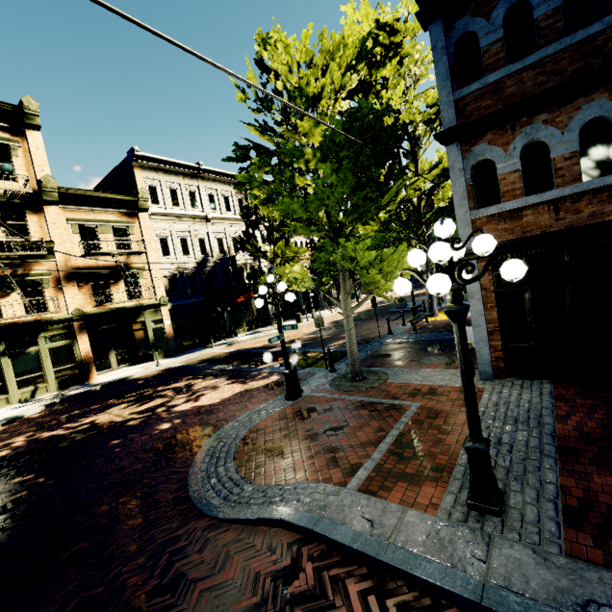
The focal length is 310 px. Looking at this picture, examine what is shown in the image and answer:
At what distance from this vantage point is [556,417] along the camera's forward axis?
18.8 ft

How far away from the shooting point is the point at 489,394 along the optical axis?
23.2ft

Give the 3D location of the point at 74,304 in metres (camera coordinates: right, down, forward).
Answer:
(-12.98, -0.08, 17.25)

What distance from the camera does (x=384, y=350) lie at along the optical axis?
1269cm

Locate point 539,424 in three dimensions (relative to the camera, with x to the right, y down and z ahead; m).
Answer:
(4.19, 2.13, 5.53)

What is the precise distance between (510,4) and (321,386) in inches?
400

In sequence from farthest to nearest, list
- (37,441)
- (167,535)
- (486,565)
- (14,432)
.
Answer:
(14,432)
(37,441)
(167,535)
(486,565)

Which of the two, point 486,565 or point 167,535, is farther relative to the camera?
point 167,535

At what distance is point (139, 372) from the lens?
1760 centimetres

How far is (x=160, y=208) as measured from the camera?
22588 mm

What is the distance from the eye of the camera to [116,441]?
8.72 metres

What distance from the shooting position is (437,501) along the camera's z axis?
4.22m

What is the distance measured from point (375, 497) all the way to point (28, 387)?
18831 mm

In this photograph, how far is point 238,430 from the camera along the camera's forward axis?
7818 millimetres

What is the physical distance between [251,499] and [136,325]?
61.2 feet

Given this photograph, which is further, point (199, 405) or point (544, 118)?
point (199, 405)

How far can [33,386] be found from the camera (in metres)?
15.7

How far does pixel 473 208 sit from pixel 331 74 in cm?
464

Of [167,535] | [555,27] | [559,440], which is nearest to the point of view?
[167,535]

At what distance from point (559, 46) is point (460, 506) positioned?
28.1ft

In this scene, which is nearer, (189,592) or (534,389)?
(189,592)

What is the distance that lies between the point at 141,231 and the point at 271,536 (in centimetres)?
2111

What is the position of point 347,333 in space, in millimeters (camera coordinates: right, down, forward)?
(1295, 845, 9493)
